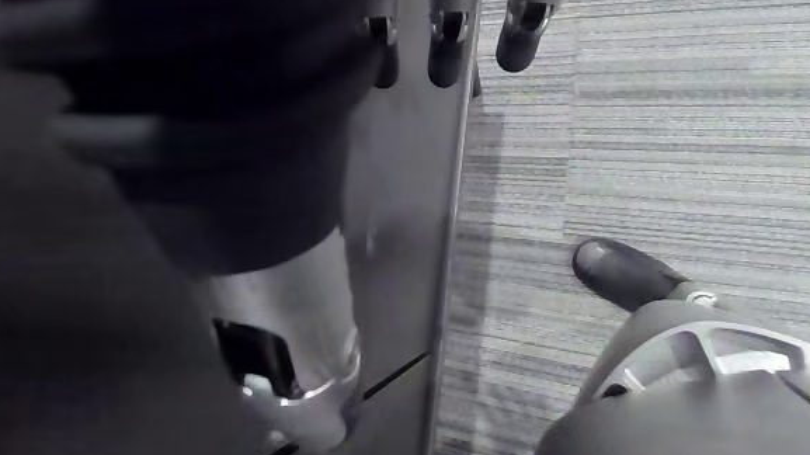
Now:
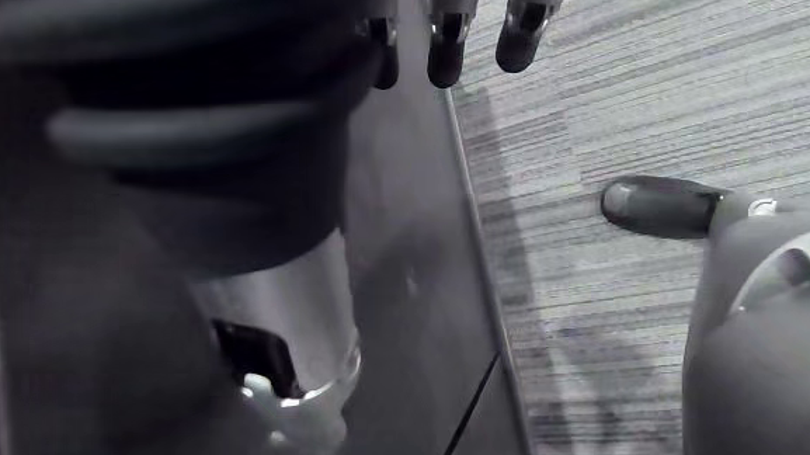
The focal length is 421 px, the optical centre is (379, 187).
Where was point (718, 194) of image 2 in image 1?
[681, 281]
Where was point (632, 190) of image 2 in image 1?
[606, 252]
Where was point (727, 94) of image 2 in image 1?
[723, 194]
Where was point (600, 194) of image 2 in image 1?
[575, 247]
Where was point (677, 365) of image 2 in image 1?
hidden
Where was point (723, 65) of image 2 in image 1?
[728, 165]
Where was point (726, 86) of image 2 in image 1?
[724, 186]
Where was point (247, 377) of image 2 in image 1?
on the gripper
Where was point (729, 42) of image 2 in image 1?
[740, 147]
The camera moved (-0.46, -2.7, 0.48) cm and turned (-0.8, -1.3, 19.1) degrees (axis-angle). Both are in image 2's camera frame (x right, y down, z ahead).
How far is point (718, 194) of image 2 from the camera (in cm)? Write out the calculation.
Same point in image 1: (681, 281)
Lens distortion: small
Corrected for the turn = (681, 281) rotated by (0.8, 1.3, -19.1) degrees = (709, 169)
Parallax in y = 169 − 194 = -25 px
Pixels from centre = 169 − 187 = -18 px
Depth = (focal length × move down − pixels from centre × move ahead) / parallax = (421 × (-2.7) − (-18) × 0.48) / (-25) = (-1136.7 − (-8.64)) / (-25) = -1128.06 / (-25) = 45.1 cm
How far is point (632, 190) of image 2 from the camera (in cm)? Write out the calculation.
Same point in image 1: (606, 252)
Lens distortion: small
Corrected for the turn = (606, 252) rotated by (0.8, 1.3, -19.1) degrees = (626, 167)
Parallax in y = 167 − 190 = -23 px
Pixels from centre = 167 − 187 = -20 px
Depth = (focal length × move down − pixels from centre × move ahead) / parallax = (421 × (-2.7) − (-20) × 0.48) / (-23) = (-1136.7 − (-9.6)) / (-23) = -1127.1 / (-23) = 49.0 cm
